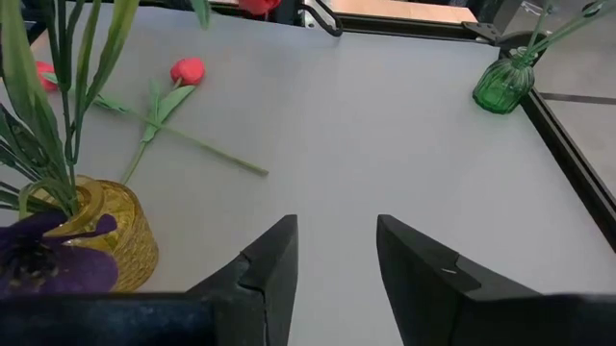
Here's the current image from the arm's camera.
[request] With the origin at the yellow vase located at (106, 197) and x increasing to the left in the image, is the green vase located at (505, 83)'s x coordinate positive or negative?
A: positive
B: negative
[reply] B: negative
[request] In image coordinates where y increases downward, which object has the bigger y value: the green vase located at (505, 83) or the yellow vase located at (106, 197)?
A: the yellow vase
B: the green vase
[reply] A: the yellow vase
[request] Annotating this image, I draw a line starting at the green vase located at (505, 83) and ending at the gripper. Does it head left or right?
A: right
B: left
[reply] B: left
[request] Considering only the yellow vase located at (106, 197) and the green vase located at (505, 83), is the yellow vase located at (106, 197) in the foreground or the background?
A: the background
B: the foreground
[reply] B: the foreground
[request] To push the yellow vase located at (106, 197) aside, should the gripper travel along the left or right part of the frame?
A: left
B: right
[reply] A: left
